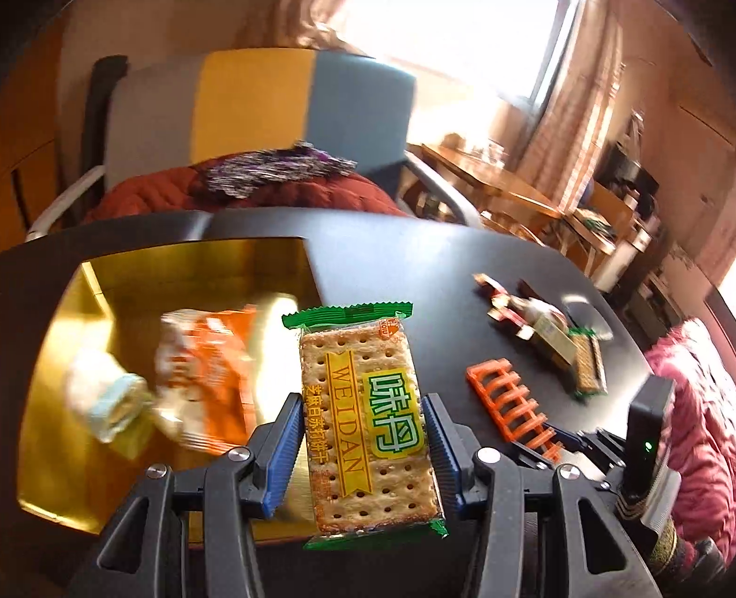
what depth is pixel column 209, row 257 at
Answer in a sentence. In this image, the depth of pixel column 209, row 257 is roughly 0.274 m.
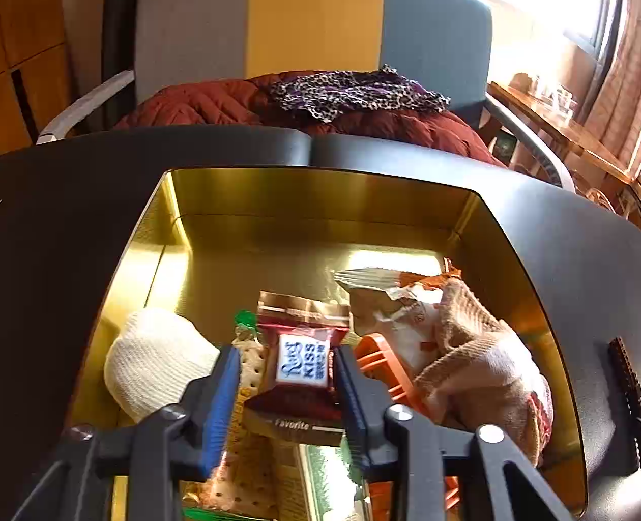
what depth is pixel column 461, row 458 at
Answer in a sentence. In this image, the depth of pixel column 461, row 458 is roughly 0.065 m.
